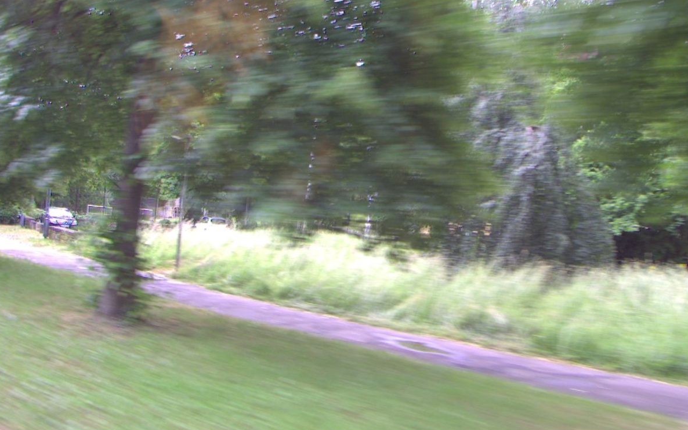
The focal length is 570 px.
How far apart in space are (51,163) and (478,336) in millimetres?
7814

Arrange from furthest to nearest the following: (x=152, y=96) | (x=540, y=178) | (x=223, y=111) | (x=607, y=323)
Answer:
(x=540, y=178) → (x=607, y=323) → (x=152, y=96) → (x=223, y=111)

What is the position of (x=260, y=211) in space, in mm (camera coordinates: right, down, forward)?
(-759, -24, 5290)

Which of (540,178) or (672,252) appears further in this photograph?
(672,252)

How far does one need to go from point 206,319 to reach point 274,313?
121 inches

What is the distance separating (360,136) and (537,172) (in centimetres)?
1140

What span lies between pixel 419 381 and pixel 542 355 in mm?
4985

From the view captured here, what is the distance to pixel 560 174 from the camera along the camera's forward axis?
1696cm

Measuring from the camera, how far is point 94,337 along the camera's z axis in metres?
6.90

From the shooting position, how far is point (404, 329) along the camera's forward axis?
11.6 m

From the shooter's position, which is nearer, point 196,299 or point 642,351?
point 642,351

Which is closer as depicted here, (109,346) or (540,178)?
(109,346)

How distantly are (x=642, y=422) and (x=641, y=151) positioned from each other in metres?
2.86

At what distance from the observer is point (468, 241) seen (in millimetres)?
17615

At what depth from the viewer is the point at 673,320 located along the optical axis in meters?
10.6

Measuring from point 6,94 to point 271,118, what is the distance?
4.50 meters

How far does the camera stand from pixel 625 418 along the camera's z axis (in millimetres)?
5568

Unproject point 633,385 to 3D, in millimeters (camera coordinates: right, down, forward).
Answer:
(4390, 2480, 8341)

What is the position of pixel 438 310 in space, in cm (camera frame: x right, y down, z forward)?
(203, 197, 1208)

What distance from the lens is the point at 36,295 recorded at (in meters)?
9.75

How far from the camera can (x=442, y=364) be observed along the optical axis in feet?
27.1

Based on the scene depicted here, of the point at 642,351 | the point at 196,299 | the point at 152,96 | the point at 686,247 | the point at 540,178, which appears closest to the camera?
the point at 152,96

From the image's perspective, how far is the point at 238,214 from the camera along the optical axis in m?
6.16
